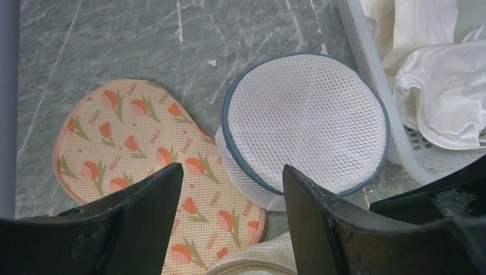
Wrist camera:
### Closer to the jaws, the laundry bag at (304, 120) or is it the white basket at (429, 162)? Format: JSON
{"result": "laundry bag"}

